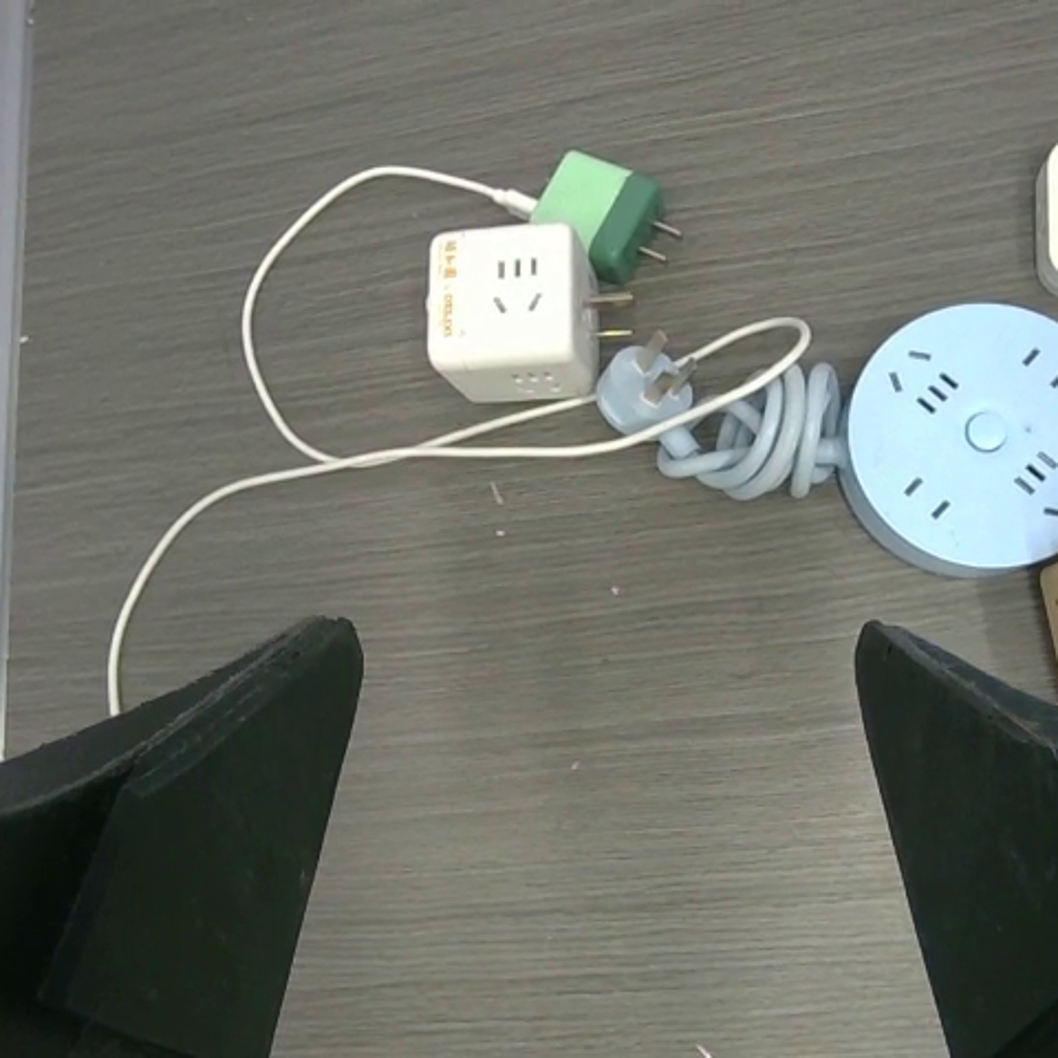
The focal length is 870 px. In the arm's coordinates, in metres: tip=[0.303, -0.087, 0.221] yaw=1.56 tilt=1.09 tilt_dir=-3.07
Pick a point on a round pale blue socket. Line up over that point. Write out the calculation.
Round pale blue socket: at (984, 417)
Where the gripper would land: (694, 681)
Gap right in the picture ~ 0.110 m
Gap up in the picture ~ 0.092 m
Picture right, in the arm's axes = (cos(yaw), sin(yaw)) = (cos(1.56), sin(1.56)) = (0.011, 1.000)
Picture up, in the arm's axes = (-sin(yaw), cos(yaw)) = (-1.000, 0.011)
Move = gap right * picture right + gap up * picture up = 0.110 * (0.011, 1.000) + 0.092 * (-1.000, 0.011) = (-0.091, 0.111) m
Target = tip + move = (0.303, -0.087) + (-0.091, 0.111) = (0.212, 0.024) m
Distance to move = sqrt((-0.091)**2 + 0.111**2) = 0.144 m
Lined up before the move (within 0.02 m)? 0.144 >= 0.02, so no
